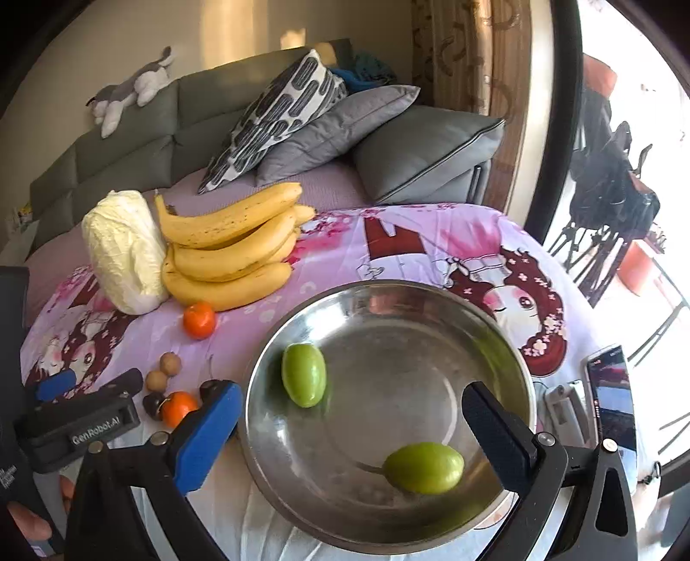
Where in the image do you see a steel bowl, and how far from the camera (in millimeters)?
(509, 345), 201 millimeters

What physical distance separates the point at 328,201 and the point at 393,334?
0.331m

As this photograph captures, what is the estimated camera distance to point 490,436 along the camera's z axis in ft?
0.257

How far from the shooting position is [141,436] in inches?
6.94

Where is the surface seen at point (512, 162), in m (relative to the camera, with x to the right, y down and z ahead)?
(0.404, -0.355, 0.500)

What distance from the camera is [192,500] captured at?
5.59 inches

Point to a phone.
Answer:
(612, 397)

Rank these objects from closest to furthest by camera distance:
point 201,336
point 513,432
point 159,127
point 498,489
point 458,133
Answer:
point 513,432 < point 498,489 < point 201,336 < point 458,133 < point 159,127

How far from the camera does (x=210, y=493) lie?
150mm

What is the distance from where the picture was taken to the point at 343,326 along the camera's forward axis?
0.857ft

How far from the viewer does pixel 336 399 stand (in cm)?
21.5

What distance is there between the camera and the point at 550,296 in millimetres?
269

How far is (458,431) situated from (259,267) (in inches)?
10.76

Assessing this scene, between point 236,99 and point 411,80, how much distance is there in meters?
0.852

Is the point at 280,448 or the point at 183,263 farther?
the point at 183,263

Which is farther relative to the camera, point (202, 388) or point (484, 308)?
point (484, 308)

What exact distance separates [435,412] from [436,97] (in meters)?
0.878

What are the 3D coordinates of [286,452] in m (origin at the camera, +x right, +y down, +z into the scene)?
(-0.050, 0.115, 0.179)

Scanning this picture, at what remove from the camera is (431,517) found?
0.449 feet
